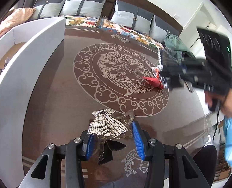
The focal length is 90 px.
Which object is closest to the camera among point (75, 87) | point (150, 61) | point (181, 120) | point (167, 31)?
point (75, 87)

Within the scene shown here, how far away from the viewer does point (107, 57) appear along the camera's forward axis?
0.306 meters

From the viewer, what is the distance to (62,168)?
101 mm

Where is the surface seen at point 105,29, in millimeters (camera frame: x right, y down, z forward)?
(-93, -591, 687)

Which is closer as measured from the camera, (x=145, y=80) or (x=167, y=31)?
(x=145, y=80)

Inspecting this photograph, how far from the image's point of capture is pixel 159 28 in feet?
3.390

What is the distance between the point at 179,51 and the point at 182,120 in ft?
4.044

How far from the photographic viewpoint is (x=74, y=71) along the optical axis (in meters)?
0.224

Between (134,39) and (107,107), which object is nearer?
(107,107)

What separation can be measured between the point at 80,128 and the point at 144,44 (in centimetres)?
62.2

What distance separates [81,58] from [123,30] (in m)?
0.812

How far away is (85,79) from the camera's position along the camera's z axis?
0.730ft

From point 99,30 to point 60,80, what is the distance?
17.10 inches

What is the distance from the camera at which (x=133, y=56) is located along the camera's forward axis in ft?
1.256

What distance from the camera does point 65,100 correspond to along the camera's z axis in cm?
17.6

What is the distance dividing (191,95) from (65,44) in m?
0.739

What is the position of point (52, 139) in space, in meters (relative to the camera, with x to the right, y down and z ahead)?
(-0.118, 0.083, 0.124)

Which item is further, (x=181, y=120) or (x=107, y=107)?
(x=181, y=120)

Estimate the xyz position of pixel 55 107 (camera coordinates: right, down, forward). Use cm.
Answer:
(-12.4, 2.5, 16.0)

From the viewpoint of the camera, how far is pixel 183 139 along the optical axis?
237 millimetres

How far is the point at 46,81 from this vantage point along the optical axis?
0.588 feet

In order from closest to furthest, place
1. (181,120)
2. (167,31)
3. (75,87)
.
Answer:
(75,87), (181,120), (167,31)

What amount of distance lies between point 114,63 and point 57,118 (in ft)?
0.773
